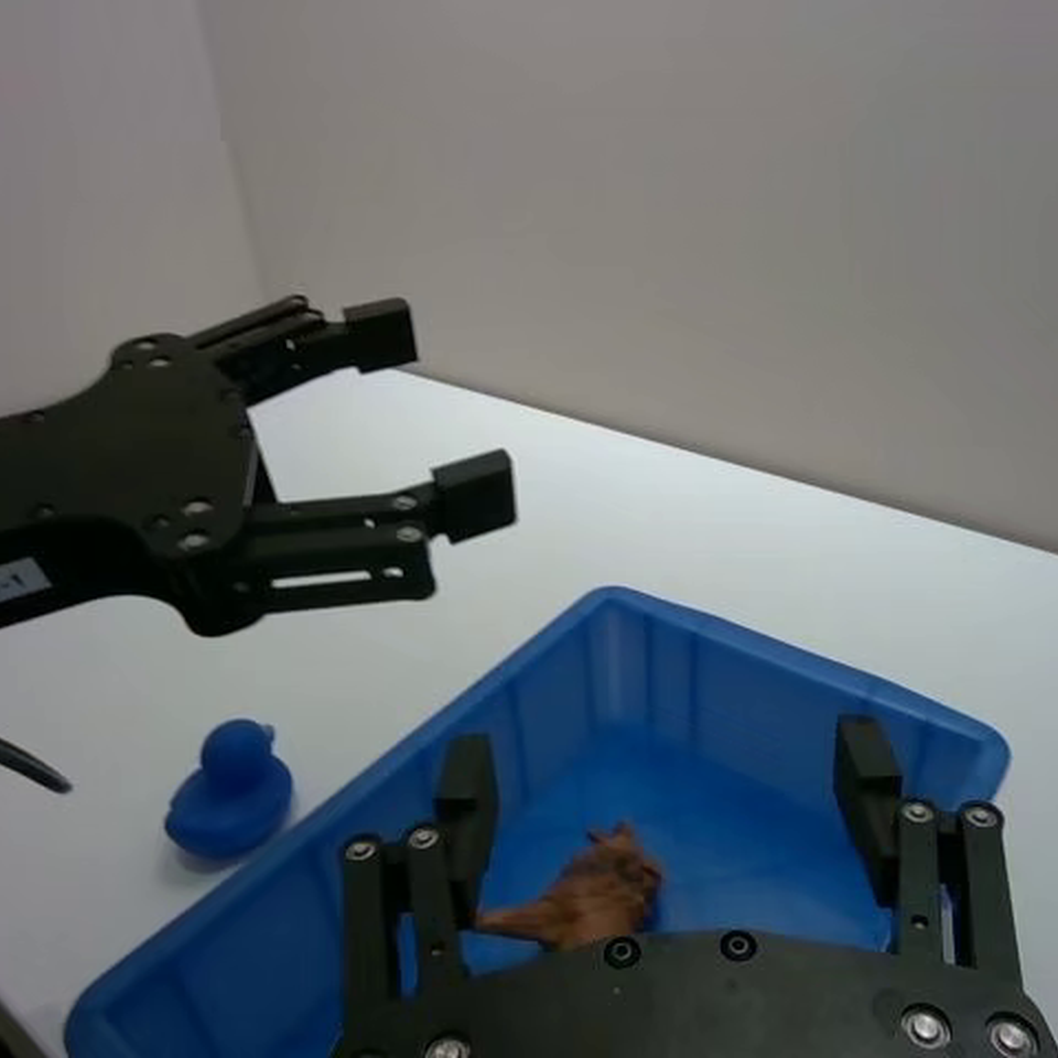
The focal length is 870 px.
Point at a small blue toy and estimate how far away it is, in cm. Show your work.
Location: (228, 790)
Opposite edges: (201, 860), (272, 731)
Size in pixels = sqrt((272 - 201)**2 + (860 - 731)**2) = 147 px
Physical size ~ 5.6 cm
Distance from the camera = focal length * physical size / size in pixels = 870 * 5.6 / 147 = 33.1 cm
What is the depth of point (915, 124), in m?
0.467
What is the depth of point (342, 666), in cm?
46.4
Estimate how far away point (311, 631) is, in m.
0.492
